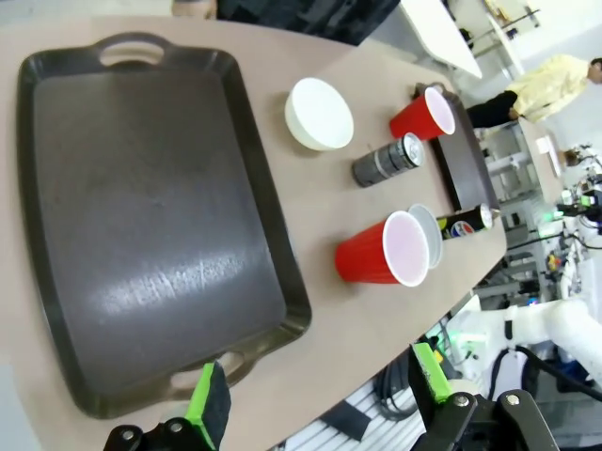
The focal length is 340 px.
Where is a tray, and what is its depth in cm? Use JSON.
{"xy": [166, 268], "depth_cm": 35.1}
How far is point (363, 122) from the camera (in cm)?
62.2
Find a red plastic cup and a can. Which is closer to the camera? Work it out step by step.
Red plastic cup: at (427, 117), depth ≈ 58.5 cm
Can: at (402, 155), depth ≈ 49.2 cm
Comparison: 49.2 < 58.5
Closer to the camera: can
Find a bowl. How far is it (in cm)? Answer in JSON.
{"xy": [318, 116], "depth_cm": 49.0}
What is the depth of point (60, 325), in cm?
26.4
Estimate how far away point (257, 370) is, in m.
0.40
